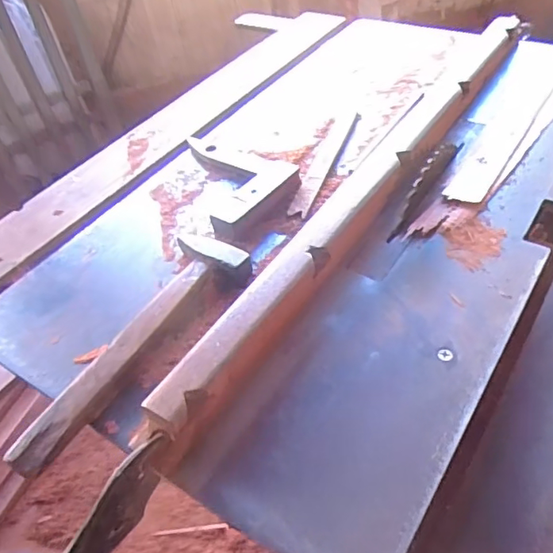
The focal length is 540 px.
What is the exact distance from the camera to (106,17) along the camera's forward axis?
2.28m

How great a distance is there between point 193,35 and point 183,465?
2316mm

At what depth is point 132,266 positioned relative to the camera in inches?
24.97

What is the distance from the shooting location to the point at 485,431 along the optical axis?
472 millimetres

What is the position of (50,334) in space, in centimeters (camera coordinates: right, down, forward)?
(-23.9, 6.1, 57.0)

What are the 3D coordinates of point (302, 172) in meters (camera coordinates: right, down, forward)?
(0.035, -0.138, 0.710)

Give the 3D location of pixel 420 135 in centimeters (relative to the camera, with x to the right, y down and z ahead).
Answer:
(17.9, -17.6, 66.5)

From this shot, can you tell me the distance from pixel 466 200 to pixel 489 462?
0.31m

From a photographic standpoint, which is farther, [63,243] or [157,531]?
[157,531]

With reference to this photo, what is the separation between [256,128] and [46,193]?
1.043 ft

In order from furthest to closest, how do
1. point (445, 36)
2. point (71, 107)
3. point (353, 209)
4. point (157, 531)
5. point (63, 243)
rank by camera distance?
point (71, 107) > point (157, 531) > point (445, 36) > point (63, 243) > point (353, 209)

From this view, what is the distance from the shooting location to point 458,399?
452mm

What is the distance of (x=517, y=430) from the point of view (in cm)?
47.0

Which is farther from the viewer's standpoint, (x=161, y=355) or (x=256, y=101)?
(x=256, y=101)

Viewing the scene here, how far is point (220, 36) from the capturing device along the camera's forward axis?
2.42 metres

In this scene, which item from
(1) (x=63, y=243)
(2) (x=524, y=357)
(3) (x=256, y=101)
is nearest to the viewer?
(2) (x=524, y=357)

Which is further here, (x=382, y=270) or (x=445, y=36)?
(x=445, y=36)

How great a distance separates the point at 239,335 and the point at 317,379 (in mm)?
82

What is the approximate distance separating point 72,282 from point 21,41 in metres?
1.65

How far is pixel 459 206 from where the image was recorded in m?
0.62

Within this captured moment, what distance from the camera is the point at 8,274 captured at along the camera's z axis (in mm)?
643

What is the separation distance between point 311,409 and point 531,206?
14.27 inches

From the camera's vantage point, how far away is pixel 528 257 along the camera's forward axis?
558mm
